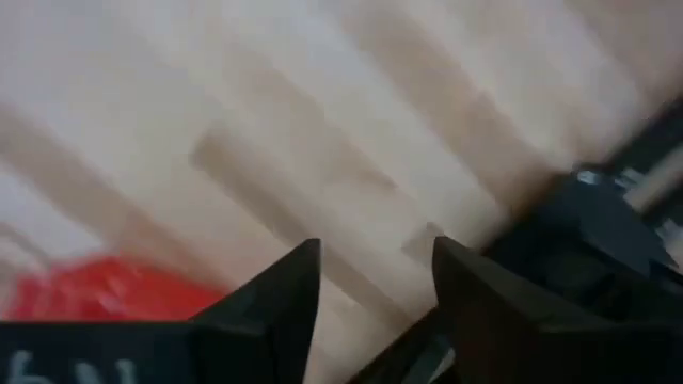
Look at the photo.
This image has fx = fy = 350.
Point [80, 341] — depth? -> 1.4 in
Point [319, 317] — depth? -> 11.1 in
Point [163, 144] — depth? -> 9.3 in
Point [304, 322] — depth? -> 3.2 in
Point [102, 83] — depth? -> 8.8 in
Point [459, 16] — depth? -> 8.9 in
